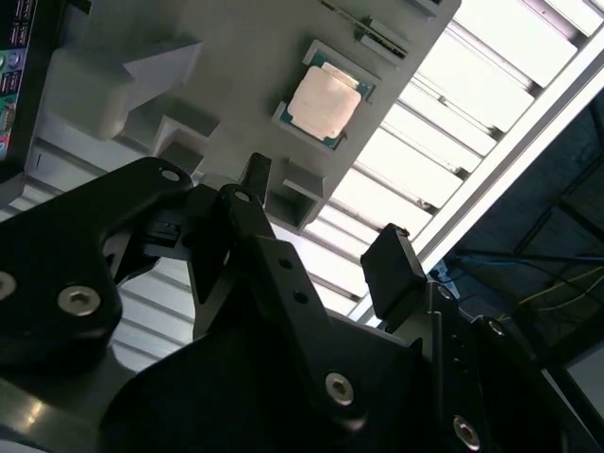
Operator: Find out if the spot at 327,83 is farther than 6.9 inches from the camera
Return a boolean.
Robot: true
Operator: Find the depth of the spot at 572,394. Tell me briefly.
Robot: Roughly 43.5 inches.
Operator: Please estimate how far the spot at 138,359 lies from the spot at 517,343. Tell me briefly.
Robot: They're about 17.1 inches apart.
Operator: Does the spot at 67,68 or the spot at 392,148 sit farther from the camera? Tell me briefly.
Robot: The spot at 392,148, by depth.
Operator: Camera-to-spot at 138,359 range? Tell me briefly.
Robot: Maybe 17.2 inches.
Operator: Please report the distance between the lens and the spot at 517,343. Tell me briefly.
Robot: Roughly 4.2 inches.
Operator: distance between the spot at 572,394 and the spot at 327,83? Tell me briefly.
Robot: My estimate is 51.6 inches.
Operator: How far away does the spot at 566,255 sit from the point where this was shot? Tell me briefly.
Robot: That's 50.9 inches.
